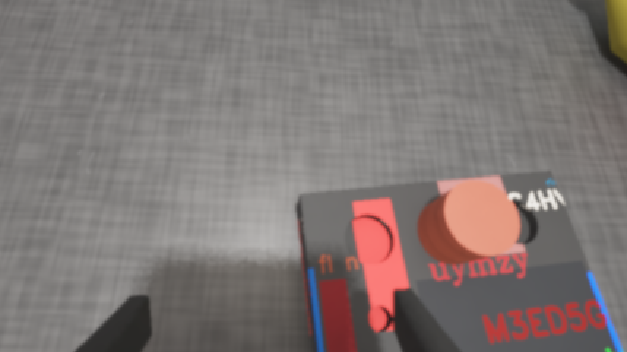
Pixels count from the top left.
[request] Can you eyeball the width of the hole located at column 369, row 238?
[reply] about 25 mm
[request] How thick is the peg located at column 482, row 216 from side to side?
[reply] about 33 mm
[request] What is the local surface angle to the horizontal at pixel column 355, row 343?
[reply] about 0 deg
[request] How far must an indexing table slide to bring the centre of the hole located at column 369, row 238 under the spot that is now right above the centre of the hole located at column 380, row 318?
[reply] about 37 mm
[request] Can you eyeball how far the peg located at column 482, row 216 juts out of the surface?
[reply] about 34 mm
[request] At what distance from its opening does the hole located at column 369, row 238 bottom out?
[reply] about 8 mm
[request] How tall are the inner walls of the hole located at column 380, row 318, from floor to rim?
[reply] about 10 mm
